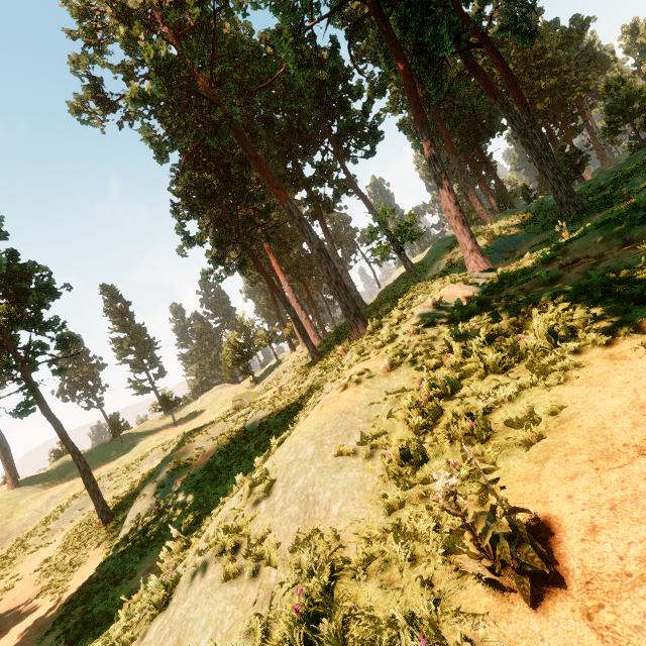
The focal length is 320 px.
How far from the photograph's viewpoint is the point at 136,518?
1703 cm

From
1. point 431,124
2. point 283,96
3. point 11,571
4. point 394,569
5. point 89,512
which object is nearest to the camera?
point 394,569

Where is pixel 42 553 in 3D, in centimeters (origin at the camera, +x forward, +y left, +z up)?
(2239, 1942, -1599)

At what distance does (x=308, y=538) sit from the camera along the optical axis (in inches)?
144

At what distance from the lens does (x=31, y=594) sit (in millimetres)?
16891

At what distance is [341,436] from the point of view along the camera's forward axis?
4.77 meters

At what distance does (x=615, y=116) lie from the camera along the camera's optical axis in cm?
3341

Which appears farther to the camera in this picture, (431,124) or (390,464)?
(431,124)

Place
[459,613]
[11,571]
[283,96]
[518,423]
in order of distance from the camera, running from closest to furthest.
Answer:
[459,613], [518,423], [11,571], [283,96]

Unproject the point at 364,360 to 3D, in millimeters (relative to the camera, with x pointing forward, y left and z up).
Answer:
(7773, -1008, -911)

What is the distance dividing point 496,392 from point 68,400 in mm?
72798

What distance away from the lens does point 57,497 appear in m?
30.1

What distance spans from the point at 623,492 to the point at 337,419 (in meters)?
3.55

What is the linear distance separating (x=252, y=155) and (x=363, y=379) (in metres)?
20.4

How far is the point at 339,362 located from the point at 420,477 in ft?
49.1

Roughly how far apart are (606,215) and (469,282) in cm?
832

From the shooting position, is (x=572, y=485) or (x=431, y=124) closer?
(x=572, y=485)

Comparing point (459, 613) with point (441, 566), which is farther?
point (441, 566)

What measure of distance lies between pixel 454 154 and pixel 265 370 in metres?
37.5

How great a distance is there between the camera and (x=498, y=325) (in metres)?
5.85

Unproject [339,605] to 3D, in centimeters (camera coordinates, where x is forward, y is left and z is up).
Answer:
(286, -15, -250)

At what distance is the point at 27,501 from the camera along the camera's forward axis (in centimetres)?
3148

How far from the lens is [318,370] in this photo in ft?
65.9
